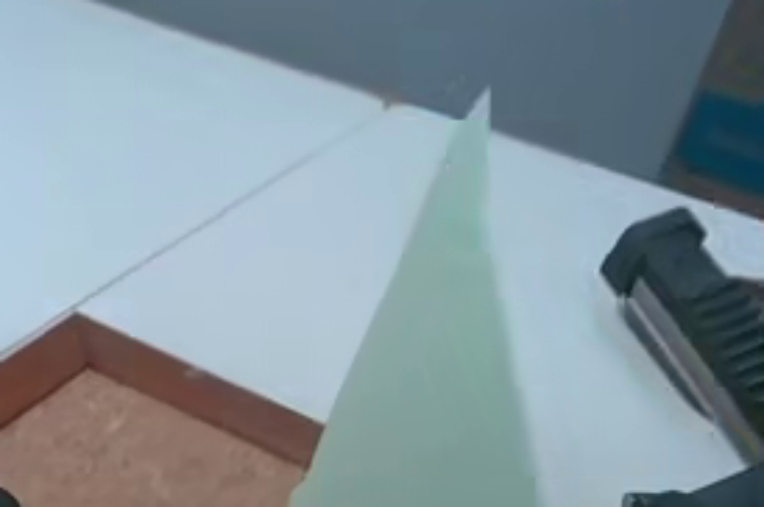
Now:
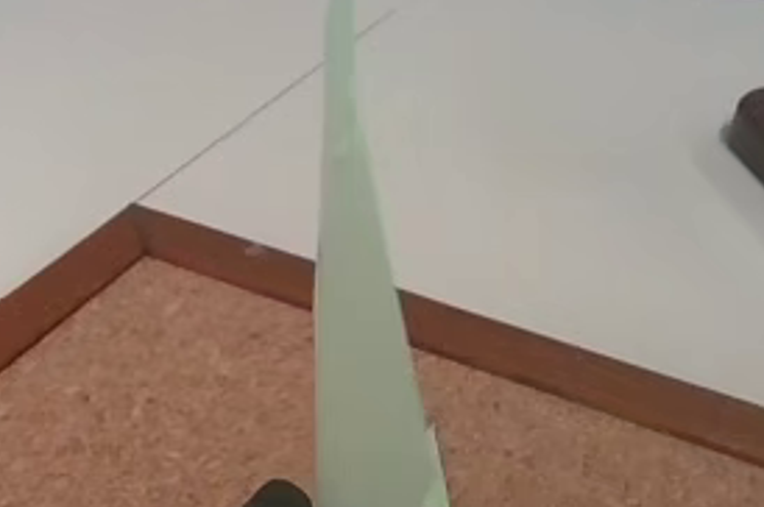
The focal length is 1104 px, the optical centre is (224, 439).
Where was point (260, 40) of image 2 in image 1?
[196, 161]
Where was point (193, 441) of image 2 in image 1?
out of view
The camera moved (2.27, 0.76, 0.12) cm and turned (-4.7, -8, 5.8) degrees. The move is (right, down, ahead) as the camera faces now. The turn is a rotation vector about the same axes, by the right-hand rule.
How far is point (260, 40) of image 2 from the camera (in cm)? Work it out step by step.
Same point in image 1: (196, 161)
Lens distortion: small
Corrected for the turn = (196, 161) rotated by (4.7, 8, -5.8) degrees = (318, 57)
Disparity in x = 318 - 260 = 58 px
Pixels from centre = 318 - 224 = 94 px
Depth = (focal length · move right - pixels from centre · move ahead) / disparity = (1104 · 2.27 - 94 · 0.12) / 58 = (2506.08 - 11.28) / 58 = 2494.8 / 58 = 43.0 cm
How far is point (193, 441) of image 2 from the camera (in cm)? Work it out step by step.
Same point in image 1: out of view, so can't triangulate
Depth ≈ 23.7 cm
